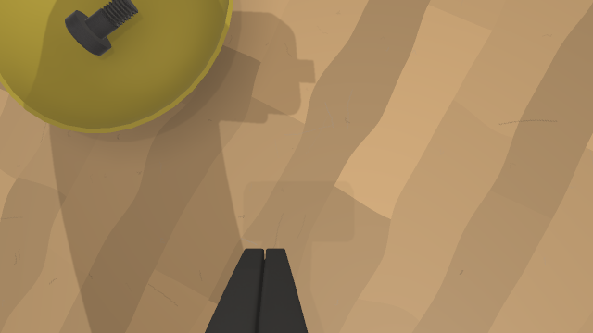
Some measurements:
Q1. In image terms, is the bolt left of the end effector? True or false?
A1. True.

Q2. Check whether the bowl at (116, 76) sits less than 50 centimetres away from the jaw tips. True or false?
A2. True.

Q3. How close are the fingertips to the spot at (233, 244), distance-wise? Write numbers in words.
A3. Twelve centimetres.

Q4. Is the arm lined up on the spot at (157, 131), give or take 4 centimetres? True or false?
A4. False.

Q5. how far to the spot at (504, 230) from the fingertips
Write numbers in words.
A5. Eighteen centimetres.

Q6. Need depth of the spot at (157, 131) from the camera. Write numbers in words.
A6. Twenty-six centimetres.

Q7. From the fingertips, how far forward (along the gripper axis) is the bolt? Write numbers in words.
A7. Seventeen centimetres.

